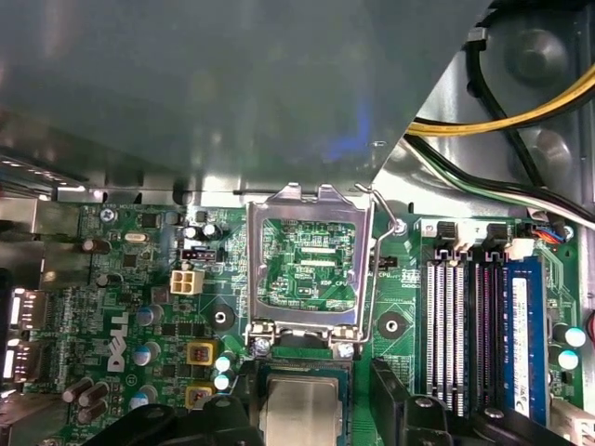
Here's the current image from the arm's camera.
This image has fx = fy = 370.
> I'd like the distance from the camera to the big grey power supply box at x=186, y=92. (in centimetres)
7
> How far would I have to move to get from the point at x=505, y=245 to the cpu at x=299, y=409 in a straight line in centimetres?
11
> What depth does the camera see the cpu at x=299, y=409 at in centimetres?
15
